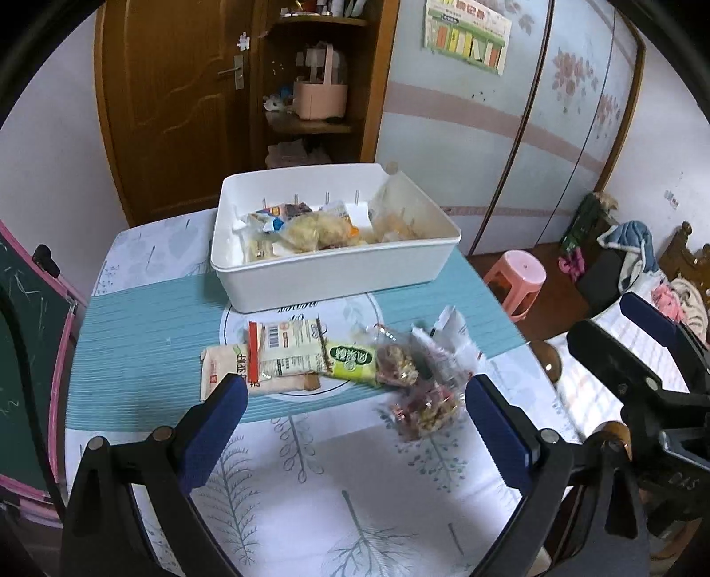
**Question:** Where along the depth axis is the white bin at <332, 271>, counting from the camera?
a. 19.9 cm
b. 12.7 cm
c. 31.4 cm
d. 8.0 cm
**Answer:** c

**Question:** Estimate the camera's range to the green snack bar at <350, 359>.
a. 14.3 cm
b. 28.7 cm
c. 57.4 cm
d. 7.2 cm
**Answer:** b

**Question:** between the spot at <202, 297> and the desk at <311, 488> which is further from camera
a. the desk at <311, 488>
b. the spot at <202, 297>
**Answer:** b

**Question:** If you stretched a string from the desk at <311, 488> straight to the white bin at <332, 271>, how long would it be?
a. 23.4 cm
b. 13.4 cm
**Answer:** a

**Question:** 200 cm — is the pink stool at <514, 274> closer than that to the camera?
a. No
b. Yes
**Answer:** b

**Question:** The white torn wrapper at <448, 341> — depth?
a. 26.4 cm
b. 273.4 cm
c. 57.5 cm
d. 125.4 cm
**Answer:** a

